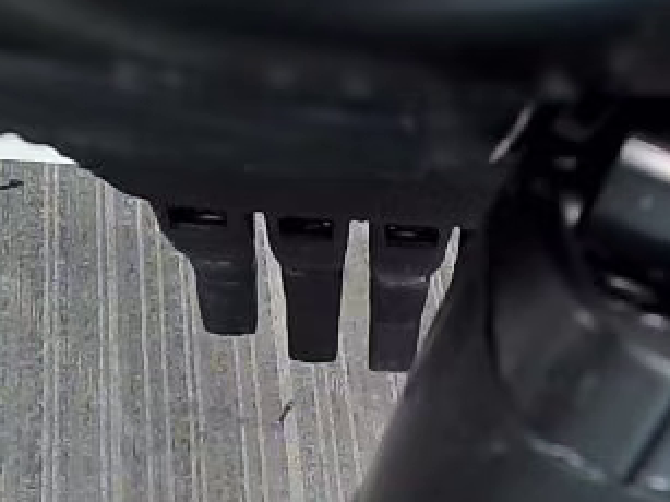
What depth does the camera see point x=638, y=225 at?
5.3cm
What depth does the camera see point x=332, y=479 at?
62.5cm
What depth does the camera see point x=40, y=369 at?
62.9cm
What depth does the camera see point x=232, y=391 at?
65.1cm
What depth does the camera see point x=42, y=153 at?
73.2cm
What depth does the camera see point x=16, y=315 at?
65.1cm
